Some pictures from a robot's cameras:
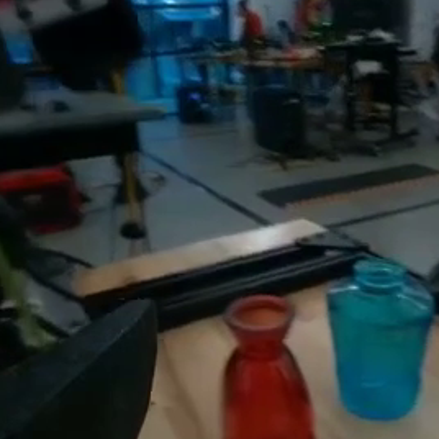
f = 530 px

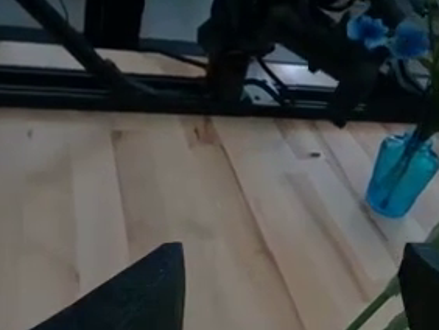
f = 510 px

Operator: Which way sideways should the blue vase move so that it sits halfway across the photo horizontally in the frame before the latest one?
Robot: Left.
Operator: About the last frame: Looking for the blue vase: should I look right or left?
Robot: Right.
